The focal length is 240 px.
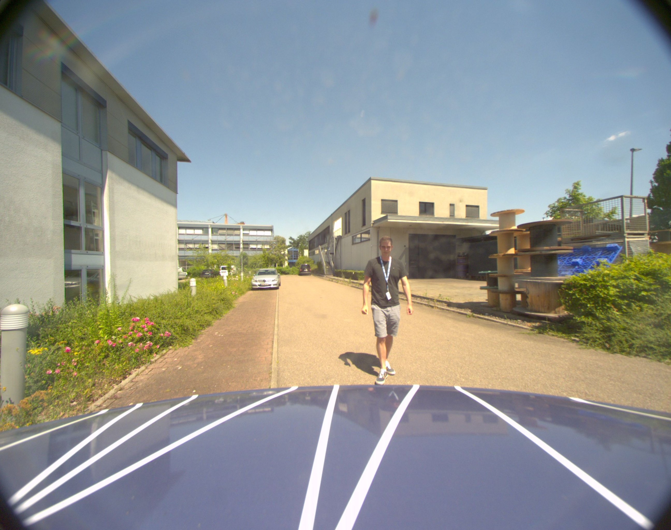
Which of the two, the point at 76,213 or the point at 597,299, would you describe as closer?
the point at 597,299

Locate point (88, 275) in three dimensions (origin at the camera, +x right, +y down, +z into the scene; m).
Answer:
(-9.84, 0.32, 9.35)

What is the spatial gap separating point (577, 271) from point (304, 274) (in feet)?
110

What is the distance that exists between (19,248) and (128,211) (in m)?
4.72

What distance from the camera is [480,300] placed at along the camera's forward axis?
9.12 meters

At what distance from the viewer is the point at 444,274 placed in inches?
909

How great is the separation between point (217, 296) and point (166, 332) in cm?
403

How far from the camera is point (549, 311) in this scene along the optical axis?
5.39 metres

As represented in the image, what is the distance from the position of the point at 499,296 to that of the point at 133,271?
47.9 feet

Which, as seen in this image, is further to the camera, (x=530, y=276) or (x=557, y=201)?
(x=557, y=201)

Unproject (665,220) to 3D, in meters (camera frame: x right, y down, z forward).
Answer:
(17.77, -2.55, 12.72)

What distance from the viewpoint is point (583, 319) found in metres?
4.41

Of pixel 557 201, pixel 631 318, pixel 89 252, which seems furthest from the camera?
pixel 557 201

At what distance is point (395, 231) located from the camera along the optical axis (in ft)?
70.3

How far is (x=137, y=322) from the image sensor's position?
14.4ft

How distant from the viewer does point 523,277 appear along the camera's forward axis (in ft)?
22.5

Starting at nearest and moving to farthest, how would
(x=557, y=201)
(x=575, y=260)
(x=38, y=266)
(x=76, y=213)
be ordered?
(x=575, y=260)
(x=38, y=266)
(x=76, y=213)
(x=557, y=201)

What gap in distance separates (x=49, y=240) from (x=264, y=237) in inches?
1730

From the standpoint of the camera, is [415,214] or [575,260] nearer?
[575,260]

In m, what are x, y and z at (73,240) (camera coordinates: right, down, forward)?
(-9.81, -1.03, 8.77)

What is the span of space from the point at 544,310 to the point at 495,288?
1.80m

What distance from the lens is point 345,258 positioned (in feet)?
96.9

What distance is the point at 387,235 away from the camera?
69.6 feet
